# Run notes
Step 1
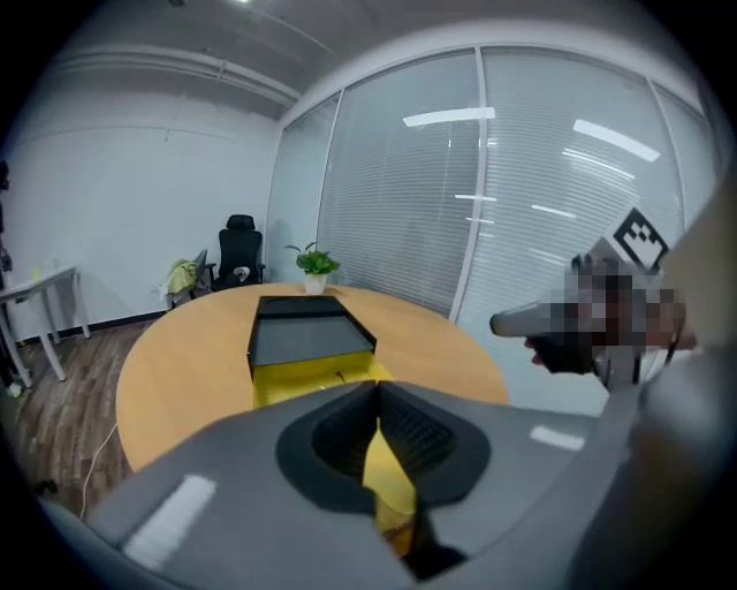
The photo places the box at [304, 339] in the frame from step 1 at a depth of 29.7 centimeters.
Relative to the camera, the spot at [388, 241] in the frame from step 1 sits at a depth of 95.9 centimeters.
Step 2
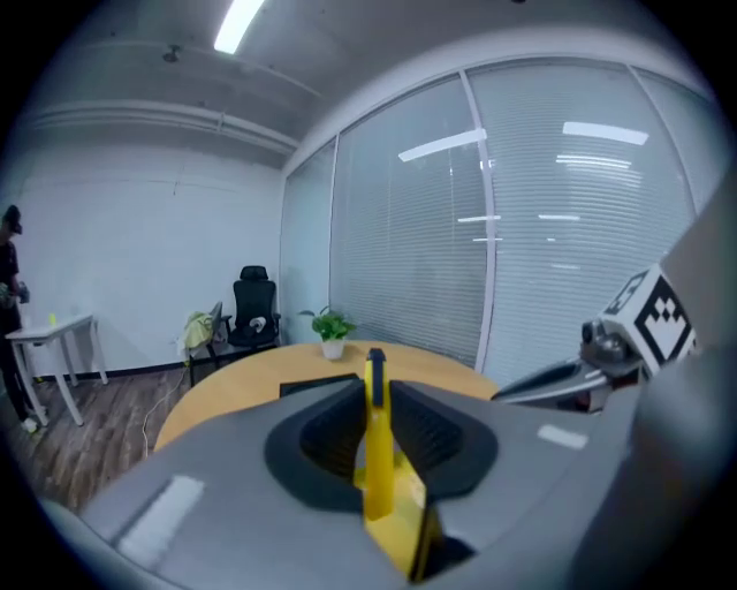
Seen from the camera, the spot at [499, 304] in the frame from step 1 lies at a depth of 67.3 centimeters.
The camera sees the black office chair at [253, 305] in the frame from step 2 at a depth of 190.5 centimeters.
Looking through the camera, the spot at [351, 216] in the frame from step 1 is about 109.0 centimeters away.
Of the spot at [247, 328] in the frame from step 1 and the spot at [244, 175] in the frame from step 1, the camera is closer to the spot at [247, 328] in the frame from step 1.
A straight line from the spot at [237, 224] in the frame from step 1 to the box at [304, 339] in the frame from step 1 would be 226.1 centimeters long.
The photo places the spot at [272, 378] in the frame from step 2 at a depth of 51.3 centimeters.
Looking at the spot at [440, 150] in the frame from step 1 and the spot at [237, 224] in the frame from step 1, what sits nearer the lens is the spot at [440, 150] in the frame from step 1.
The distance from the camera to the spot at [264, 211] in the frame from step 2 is 201.9 centimeters.
